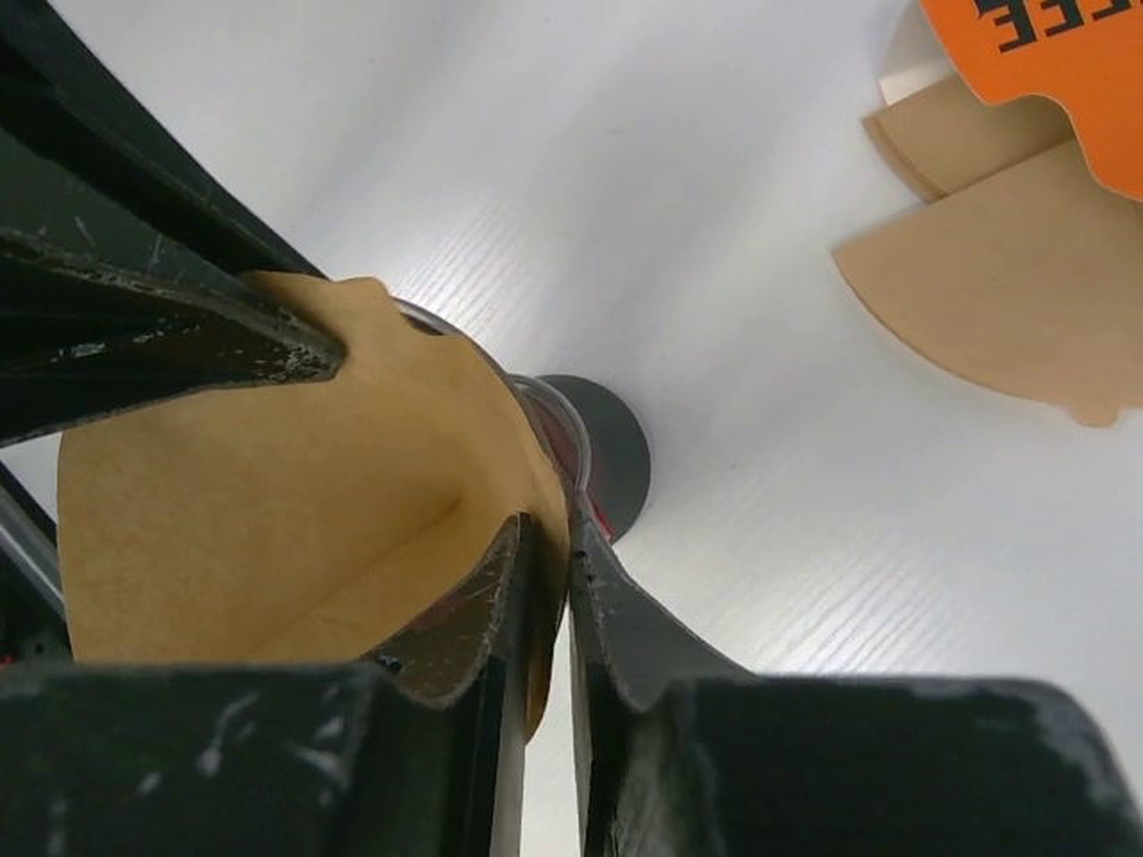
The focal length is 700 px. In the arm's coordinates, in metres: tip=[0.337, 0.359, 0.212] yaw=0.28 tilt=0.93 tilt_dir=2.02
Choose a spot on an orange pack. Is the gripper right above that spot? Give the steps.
Orange pack: at (1074, 52)
Where the gripper would land: (649, 492)
Error right in the image ~ 0.155 m
Error up in the image ~ 0.157 m
Image right, in the arm's axes = (cos(yaw), sin(yaw)) = (cos(0.28), sin(0.28)) = (0.961, 0.276)
Image up, in the arm's axes = (-sin(yaw), cos(yaw)) = (-0.276, 0.961)
Move = error right * image right + error up * image up = 0.155 * (0.961, 0.276) + 0.157 * (-0.276, 0.961) = (0.106, 0.194) m
New position = tip + move = (0.337, 0.359) + (0.106, 0.194) = (0.443, 0.553) m
Distance to move = sqrt(0.106**2 + 0.194**2) = 0.221 m
Lined up (within 0.02 m)? 0.221 >= 0.02, so no
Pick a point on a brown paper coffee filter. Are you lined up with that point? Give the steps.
Brown paper coffee filter: at (268, 522)
Where the gripper would land: (649, 492)
Error right in the image ~ -0.071 m
Error up in the image ~ 0.000 m
Image right, in the arm's axes = (cos(yaw), sin(yaw)) = (cos(0.28), sin(0.28)) = (0.961, 0.276)
Image up, in the arm's axes = (-sin(yaw), cos(yaw)) = (-0.276, 0.961)
Move = error right * image right + error up * image up = -0.071 * (0.961, 0.276) + 0.000 * (-0.276, 0.961) = (-0.068, -0.020) m
New position = tip + move = (0.337, 0.359) + (-0.068, -0.020) = (0.269, 0.339) m
Distance to move = sqrt((-0.068)**2 + (-0.020)**2) = 0.071 m
Lined up (within 0.02 m)? 0.071 >= 0.02, so no
